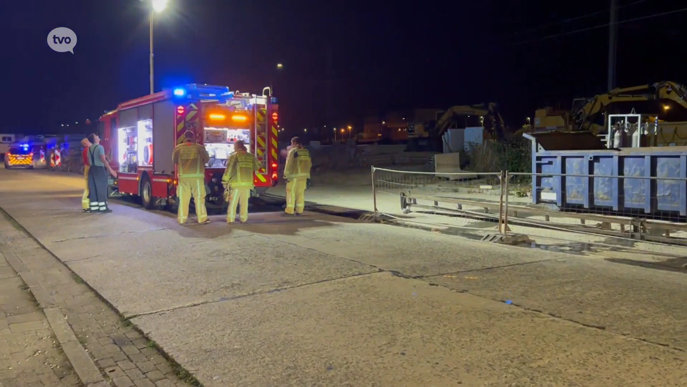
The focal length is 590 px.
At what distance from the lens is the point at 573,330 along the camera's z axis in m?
4.92

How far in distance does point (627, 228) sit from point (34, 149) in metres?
46.6

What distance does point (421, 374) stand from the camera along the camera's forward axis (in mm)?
4121

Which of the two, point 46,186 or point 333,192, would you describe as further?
point 46,186

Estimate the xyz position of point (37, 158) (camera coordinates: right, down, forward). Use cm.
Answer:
(-2380, -274, 4603)

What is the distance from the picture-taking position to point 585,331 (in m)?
4.90

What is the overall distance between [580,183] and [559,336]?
18.7 ft

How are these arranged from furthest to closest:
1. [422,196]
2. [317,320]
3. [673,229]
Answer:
[422,196], [673,229], [317,320]

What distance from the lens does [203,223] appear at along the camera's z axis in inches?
464

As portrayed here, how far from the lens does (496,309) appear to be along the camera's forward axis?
18.3 feet

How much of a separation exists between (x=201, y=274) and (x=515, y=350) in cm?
423

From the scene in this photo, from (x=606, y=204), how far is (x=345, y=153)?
71.4 ft

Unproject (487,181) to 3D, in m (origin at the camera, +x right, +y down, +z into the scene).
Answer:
(4.73, -0.39, 19.52)

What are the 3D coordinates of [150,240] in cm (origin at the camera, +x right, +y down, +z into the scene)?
(-323, 79, 992)

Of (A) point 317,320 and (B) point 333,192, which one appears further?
(B) point 333,192

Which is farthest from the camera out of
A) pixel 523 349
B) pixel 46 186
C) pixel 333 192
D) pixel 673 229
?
pixel 46 186

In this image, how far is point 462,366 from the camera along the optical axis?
424cm

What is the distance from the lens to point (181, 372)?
4367 millimetres

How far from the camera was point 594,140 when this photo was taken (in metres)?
11.8

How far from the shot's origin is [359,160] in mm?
30344

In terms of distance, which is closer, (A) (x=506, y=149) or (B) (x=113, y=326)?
(B) (x=113, y=326)

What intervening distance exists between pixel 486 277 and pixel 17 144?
153ft

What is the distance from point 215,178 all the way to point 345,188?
736 centimetres
